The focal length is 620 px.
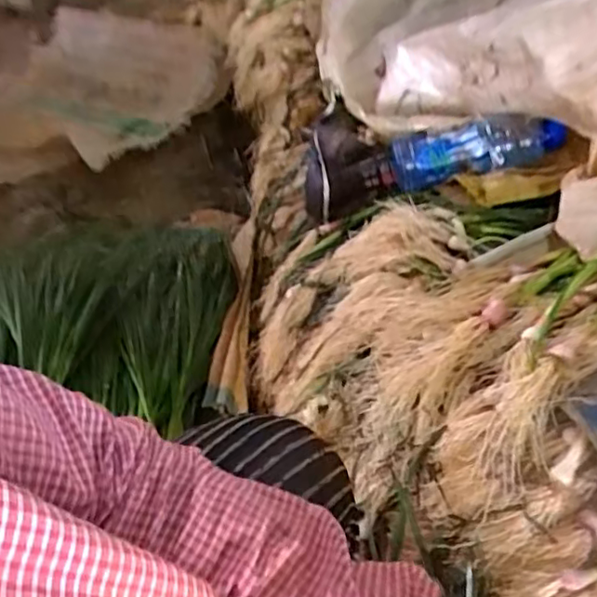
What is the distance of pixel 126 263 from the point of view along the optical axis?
1.011 meters

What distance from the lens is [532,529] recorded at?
45.5 cm

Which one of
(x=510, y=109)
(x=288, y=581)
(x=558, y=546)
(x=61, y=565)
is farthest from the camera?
(x=510, y=109)

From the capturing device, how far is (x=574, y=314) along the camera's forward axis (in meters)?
0.560

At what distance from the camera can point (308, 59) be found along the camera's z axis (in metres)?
1.144

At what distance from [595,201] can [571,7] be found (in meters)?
0.215

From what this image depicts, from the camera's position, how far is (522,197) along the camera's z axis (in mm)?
716

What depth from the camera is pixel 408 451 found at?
22.99 inches

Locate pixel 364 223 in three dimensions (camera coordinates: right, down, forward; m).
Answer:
(0.086, -0.098, 0.815)

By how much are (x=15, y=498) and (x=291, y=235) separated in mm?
763

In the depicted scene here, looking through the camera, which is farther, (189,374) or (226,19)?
(226,19)

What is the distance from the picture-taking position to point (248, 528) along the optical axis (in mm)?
327

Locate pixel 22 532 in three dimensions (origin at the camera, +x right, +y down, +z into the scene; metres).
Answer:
(-0.093, 0.079, 0.209)

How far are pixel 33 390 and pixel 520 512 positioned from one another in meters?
0.349

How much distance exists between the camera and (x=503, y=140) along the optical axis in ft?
2.555

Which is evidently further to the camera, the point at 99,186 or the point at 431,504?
the point at 99,186

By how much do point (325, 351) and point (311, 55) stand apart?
67.2 cm

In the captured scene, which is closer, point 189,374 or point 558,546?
point 558,546

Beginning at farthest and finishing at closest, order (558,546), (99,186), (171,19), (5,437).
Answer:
(171,19), (99,186), (558,546), (5,437)

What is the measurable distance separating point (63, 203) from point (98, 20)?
506 mm

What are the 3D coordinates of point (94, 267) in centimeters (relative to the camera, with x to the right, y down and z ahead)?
(-32.9, -5.0, 100.1)

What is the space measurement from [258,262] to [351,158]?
23.0 cm

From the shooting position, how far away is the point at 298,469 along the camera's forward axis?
16.11 inches
